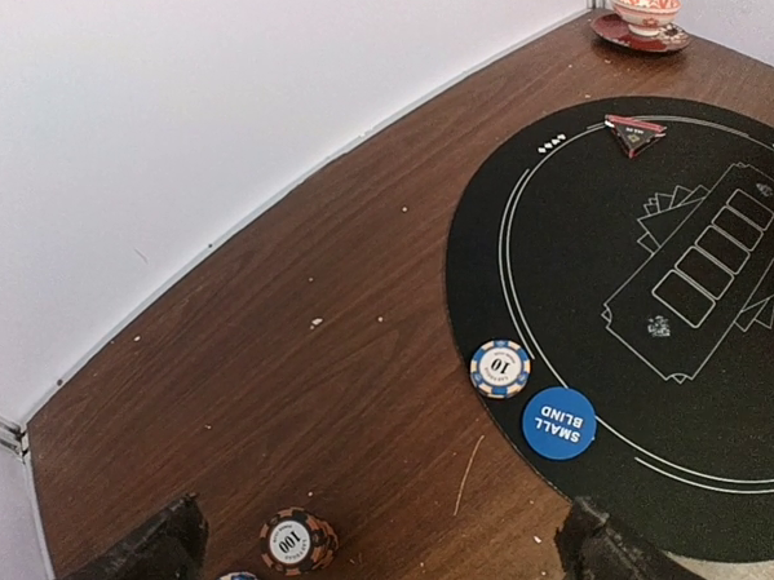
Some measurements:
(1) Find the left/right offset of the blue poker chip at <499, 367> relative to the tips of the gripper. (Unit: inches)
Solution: 3.1 in right, more or less.
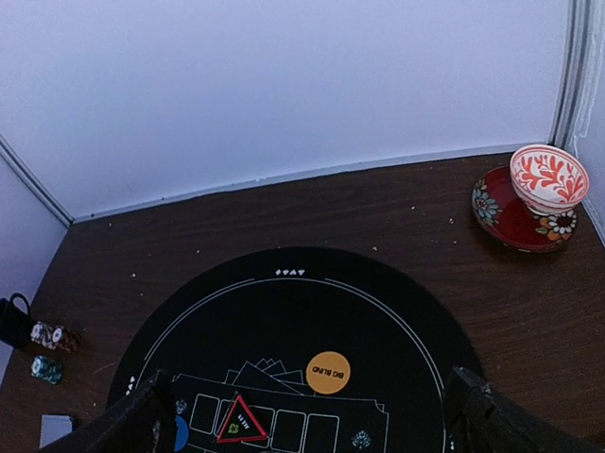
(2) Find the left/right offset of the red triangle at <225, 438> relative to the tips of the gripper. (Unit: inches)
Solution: 3.7 in left, more or less.
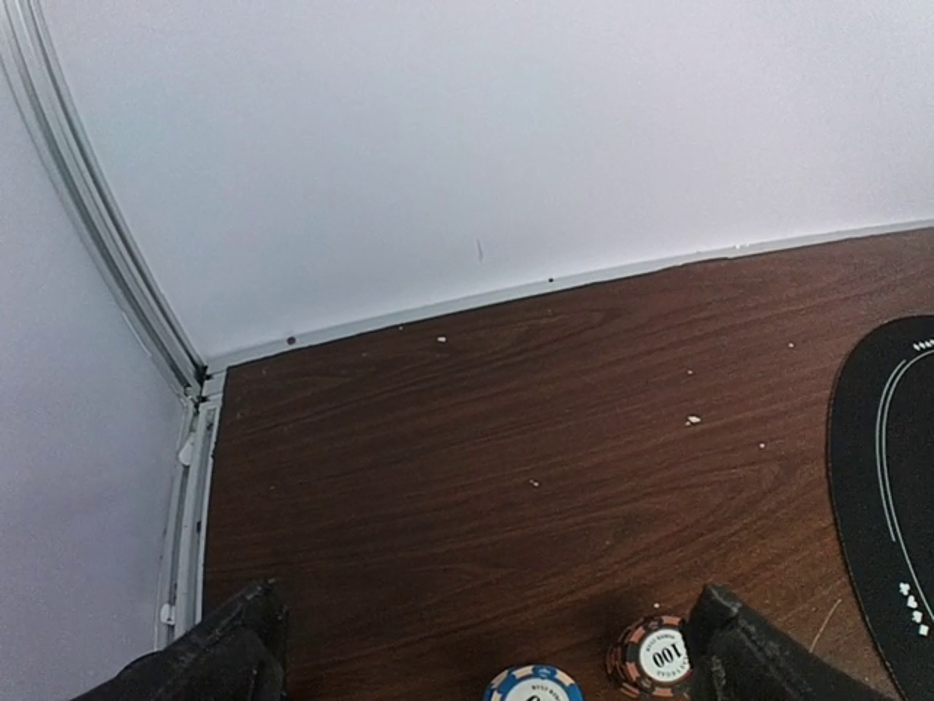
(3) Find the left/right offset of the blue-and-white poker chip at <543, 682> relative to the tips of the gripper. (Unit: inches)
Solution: 1.0 in right, more or less.
